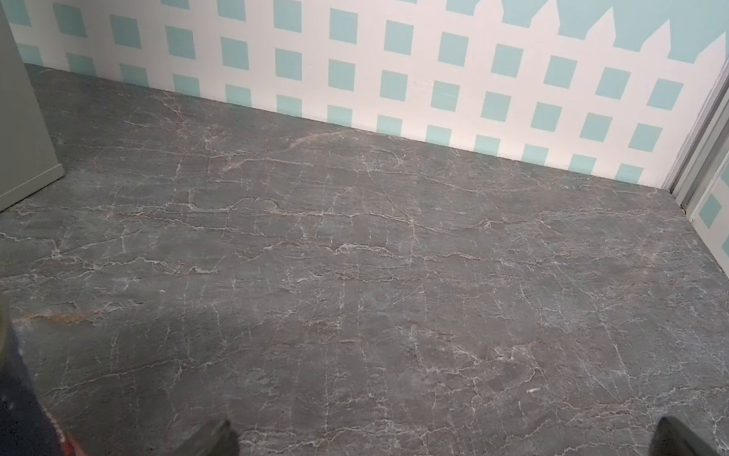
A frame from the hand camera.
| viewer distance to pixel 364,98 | 495 mm |
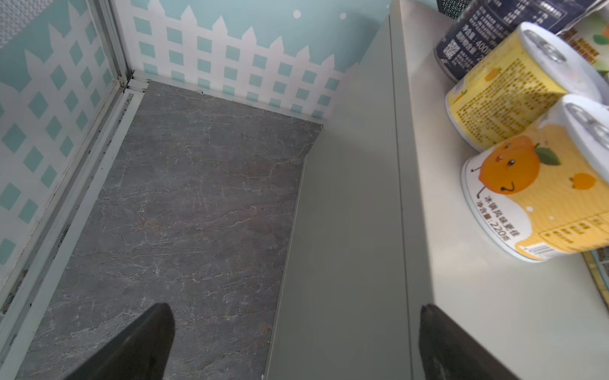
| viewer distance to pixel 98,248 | 381 mm |
